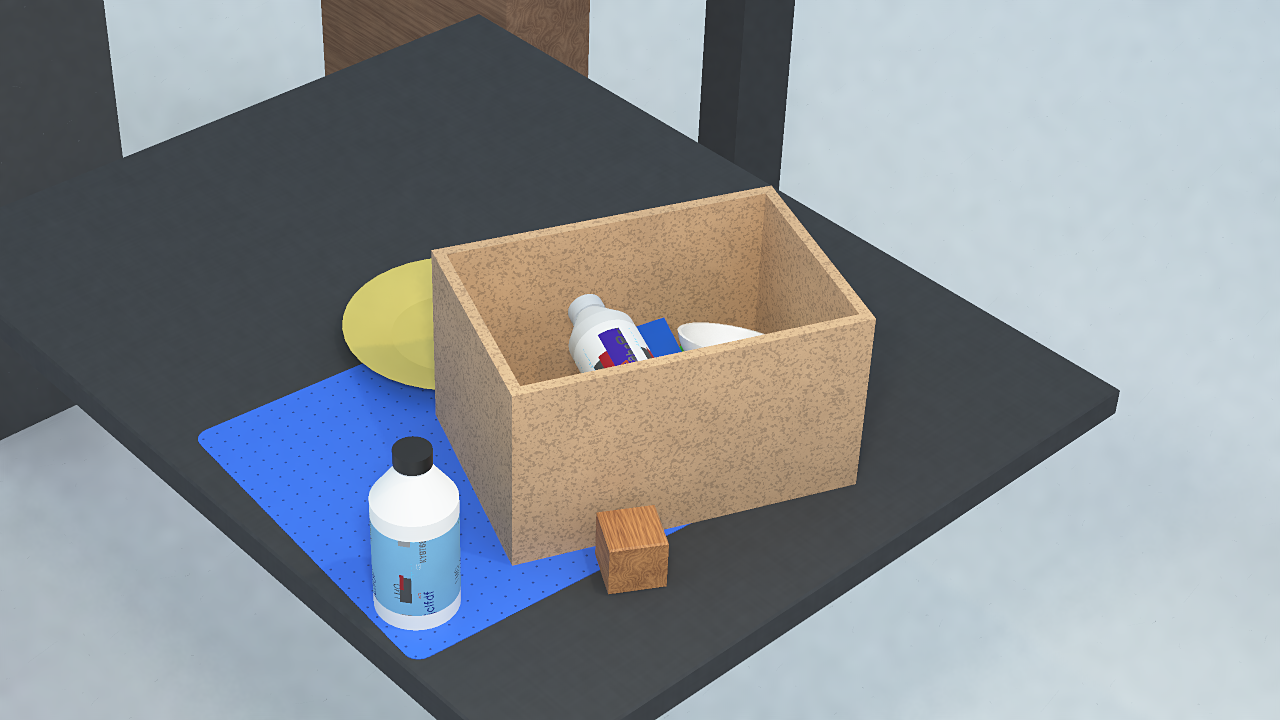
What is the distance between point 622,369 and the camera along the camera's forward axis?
170.8cm

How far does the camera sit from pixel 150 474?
316.9 centimetres

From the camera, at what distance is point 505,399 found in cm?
169.8

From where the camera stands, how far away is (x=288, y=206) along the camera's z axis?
2.171 m

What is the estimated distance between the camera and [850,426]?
1832mm

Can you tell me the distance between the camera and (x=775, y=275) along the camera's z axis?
1.923 metres

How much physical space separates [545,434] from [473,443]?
4.92 inches

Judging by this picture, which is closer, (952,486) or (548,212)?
(952,486)

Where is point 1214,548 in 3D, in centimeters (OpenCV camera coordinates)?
(79.2, 26.0, 312.3)

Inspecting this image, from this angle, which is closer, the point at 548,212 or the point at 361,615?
the point at 361,615

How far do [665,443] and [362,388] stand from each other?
1.056 ft

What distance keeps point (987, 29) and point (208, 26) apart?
57.12 inches

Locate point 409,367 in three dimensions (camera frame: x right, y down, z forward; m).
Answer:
(-0.200, 0.006, 1.963)

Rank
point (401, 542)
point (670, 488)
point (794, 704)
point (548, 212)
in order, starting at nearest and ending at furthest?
1. point (401, 542)
2. point (670, 488)
3. point (548, 212)
4. point (794, 704)

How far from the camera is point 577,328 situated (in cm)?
180.8

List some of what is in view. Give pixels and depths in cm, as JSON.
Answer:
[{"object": "cube", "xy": [631, 549], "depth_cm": 173.4}]

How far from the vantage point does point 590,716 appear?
1657 millimetres

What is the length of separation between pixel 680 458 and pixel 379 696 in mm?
1177
